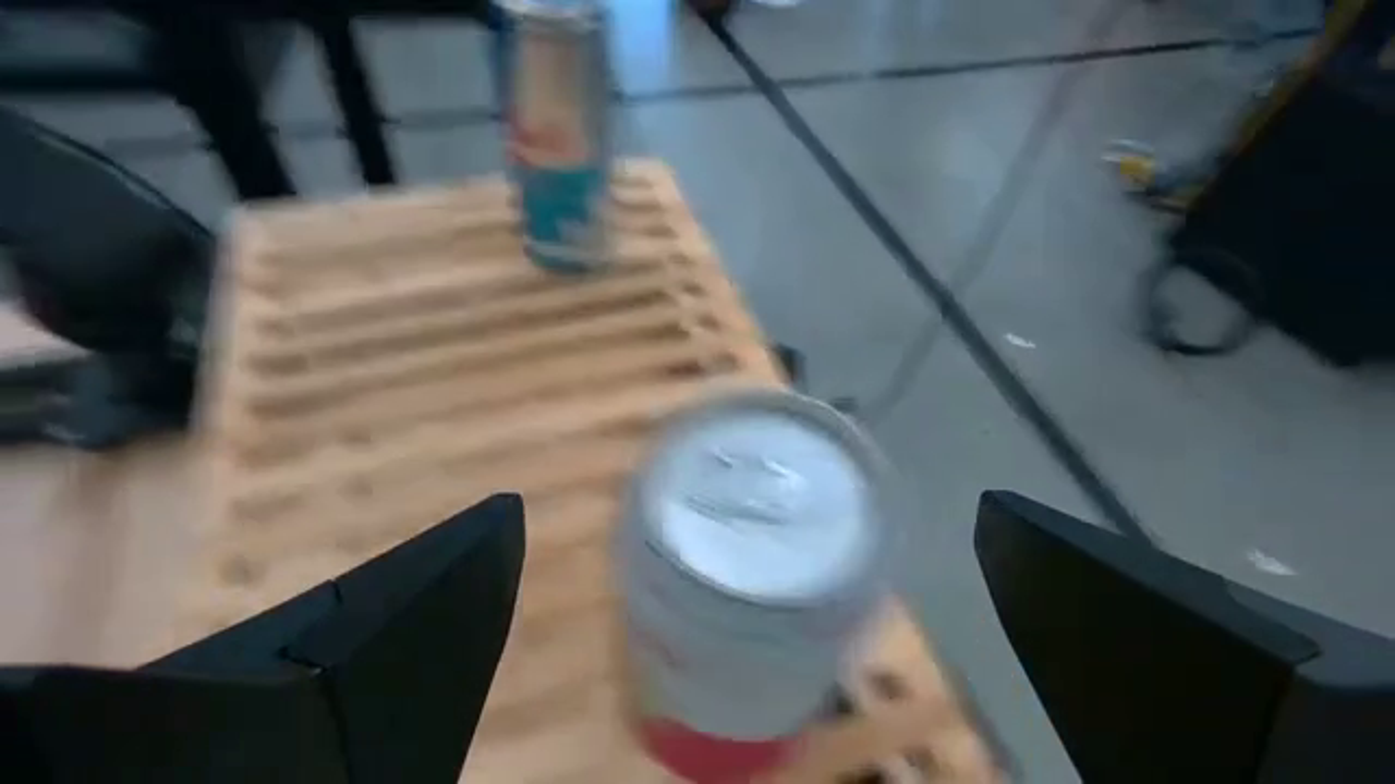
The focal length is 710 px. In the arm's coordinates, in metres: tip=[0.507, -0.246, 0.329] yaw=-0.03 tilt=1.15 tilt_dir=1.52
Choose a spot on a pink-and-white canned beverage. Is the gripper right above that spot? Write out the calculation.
Pink-and-white canned beverage: at (753, 532)
Spot straight below the gripper: (736, 647)
Gap right in the image ≈ 0.003 m
Gap up in the image ≈ 0.019 m
Image right, in the arm's axes = (cos(yaw), sin(yaw)) = (cos(-0.03), sin(-0.03)) = (1.000, -0.030)
Image up, in the arm's axes = (-sin(yaw), cos(yaw)) = (0.030, 1.000)
Move = gap right · image right + gap up · image up = 0.003 · (1.000, -0.030) + 0.019 · (0.030, 1.000) = (0.004, 0.019) m
Target = tip + move = (0.507, -0.246) + (0.004, 0.019) = (0.511, -0.227) m
Length of the move = √(0.004² + 0.019²) = 0.019 m
Lined up (within 0.02 m)? 0.019 < 0.02, so yes
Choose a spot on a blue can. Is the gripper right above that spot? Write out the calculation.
Blue can: at (554, 75)
Spot straight below the gripper: (736, 647)
Gap right in the image ≈ -0.068 m
Gap up in the image ≈ 0.246 m
Image right, in the arm's axes = (cos(yaw), sin(yaw)) = (cos(-0.03), sin(-0.03)) = (1.000, -0.030)
Image up, in the arm's axes = (-sin(yaw), cos(yaw)) = (0.030, 1.000)
Move = gap right · image right + gap up · image up = -0.068 · (1.000, -0.030) + 0.246 · (0.030, 1.000) = (-0.061, 0.248) m
Target = tip + move = (0.507, -0.246) + (-0.061, 0.248) = (0.446, 0.002) m
Length of the move = √((-0.061)² + 0.248²) = 0.255 m
Lined up (within 0.02 m)? 0.255 ≥ 0.02, so no
